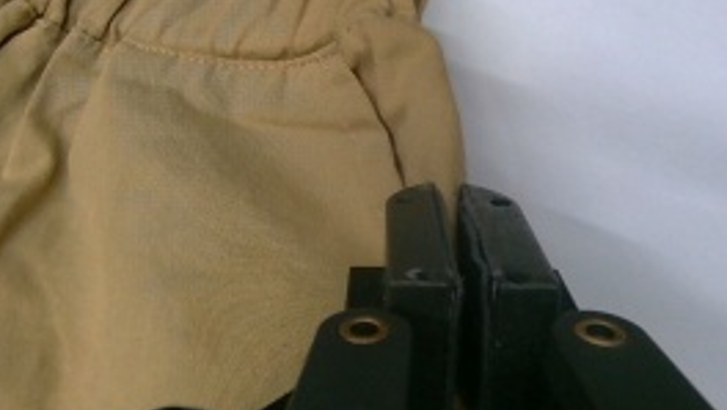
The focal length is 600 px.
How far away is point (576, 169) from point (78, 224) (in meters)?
0.120

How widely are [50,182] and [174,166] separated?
3.7 centimetres

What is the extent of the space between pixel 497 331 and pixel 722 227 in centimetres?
8.9

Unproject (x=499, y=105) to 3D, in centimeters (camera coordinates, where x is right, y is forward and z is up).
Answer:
(3.6, 15.4, 2.6)

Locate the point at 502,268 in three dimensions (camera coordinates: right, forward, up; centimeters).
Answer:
(1.8, 7.7, -0.8)

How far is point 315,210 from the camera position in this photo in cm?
13.4

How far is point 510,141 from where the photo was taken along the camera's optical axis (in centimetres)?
14.9

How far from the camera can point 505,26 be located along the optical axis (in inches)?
6.49

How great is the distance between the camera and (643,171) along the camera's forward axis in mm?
141

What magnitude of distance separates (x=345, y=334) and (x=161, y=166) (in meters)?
0.090

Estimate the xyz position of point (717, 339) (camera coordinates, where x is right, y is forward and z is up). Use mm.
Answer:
(75, 123, -28)

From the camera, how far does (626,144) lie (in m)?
0.145

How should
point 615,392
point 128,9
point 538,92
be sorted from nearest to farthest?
point 615,392 → point 538,92 → point 128,9

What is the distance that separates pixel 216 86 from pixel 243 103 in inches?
0.41

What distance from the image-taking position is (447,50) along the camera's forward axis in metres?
0.163

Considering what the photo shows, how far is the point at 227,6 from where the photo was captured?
17.5cm

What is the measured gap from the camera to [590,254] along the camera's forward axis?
13.5 centimetres

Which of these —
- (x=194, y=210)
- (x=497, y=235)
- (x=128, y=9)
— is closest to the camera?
(x=497, y=235)

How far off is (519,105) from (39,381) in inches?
4.91

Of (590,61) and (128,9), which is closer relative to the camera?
(590,61)

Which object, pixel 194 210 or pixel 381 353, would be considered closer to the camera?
pixel 381 353

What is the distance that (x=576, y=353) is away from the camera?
0.211 feet
